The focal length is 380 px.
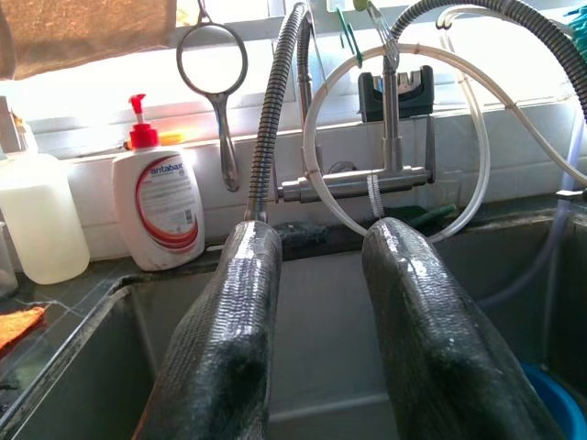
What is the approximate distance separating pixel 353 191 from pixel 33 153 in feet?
1.17

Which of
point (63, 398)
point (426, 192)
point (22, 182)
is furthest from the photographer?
point (426, 192)

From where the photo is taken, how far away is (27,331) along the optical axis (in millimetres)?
323

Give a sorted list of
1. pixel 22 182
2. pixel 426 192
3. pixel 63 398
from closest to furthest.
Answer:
pixel 63 398 < pixel 22 182 < pixel 426 192

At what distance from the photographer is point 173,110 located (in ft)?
1.69

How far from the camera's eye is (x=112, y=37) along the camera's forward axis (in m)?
0.41

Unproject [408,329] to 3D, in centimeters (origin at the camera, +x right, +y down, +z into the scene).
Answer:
(2.0, 2.0, 6.5)

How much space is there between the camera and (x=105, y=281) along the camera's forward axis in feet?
1.34

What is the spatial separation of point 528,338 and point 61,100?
722 mm

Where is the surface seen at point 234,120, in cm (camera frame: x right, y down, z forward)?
(-8.4, -13.1, 48.4)

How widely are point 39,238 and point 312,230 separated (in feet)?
1.02

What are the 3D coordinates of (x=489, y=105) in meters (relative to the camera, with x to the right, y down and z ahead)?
(0.253, -0.150, 0.477)

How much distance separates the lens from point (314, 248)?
16.79 inches

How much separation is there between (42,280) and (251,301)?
459 millimetres

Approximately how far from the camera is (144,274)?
1.368 feet

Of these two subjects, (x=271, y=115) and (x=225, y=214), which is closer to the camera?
(x=271, y=115)

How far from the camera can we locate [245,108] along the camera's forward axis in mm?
485

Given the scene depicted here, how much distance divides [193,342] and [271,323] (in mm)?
14

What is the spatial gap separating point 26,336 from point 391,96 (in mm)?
433

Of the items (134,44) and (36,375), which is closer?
(36,375)

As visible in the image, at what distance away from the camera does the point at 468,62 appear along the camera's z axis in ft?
1.27

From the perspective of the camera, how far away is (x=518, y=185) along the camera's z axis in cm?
49.9

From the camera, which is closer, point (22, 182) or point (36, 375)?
point (36, 375)
